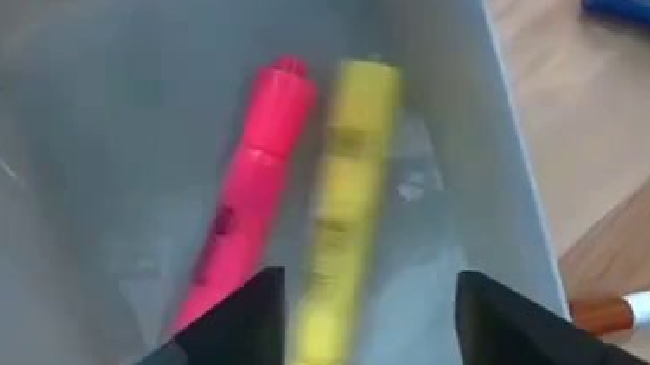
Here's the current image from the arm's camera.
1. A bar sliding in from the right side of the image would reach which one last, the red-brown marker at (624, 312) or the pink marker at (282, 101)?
The pink marker
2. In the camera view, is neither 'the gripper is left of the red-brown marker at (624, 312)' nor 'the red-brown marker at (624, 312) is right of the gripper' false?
Yes
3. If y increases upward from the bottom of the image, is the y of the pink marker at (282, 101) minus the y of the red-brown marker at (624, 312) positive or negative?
Positive
